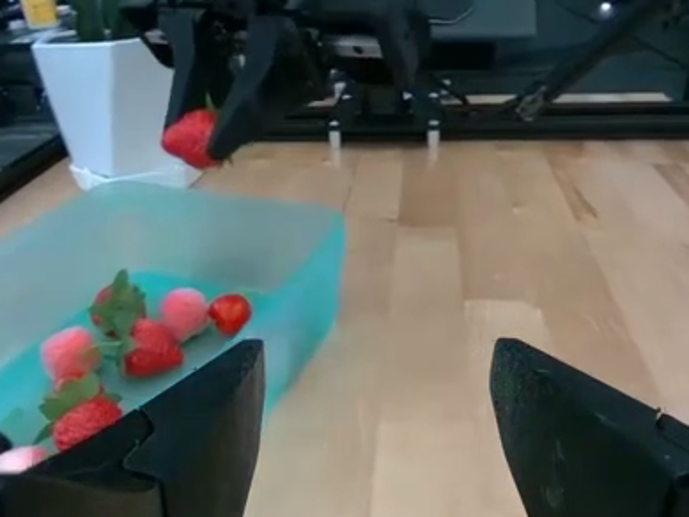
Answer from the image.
Of point column 679, row 307 and point column 77, row 96, which lies nearer to the camera?
[A] point column 77, row 96
[B] point column 679, row 307
-> B
What's the spatial distance between point column 496, row 277 and point column 514, row 397?
[A] 17.0 centimeters
[B] 31.9 centimeters
-> B
What's the 3D distance point column 77, row 96 to point column 638, row 287?
[A] 30.1 centimeters
[B] 72.3 centimeters
[C] 112.1 centimeters
[D] 46.6 centimeters
-> D
Any idea how far point column 360, row 103 is from point column 679, row 307?
[A] 41.7 centimeters
[B] 152.6 centimeters
[C] 79.8 centimeters
-> A
